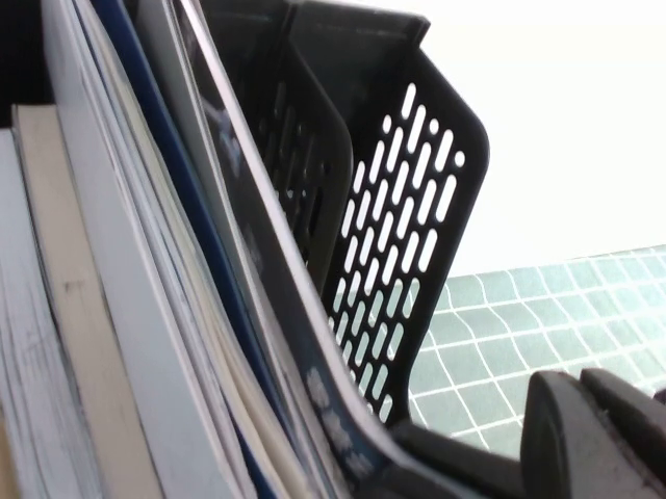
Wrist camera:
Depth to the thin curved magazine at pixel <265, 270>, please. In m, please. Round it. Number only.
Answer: 0.15
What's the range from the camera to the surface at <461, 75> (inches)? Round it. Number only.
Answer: 16
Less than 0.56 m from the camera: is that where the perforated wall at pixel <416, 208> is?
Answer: yes
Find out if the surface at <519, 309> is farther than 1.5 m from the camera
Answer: no
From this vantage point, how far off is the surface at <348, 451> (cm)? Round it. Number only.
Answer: 13
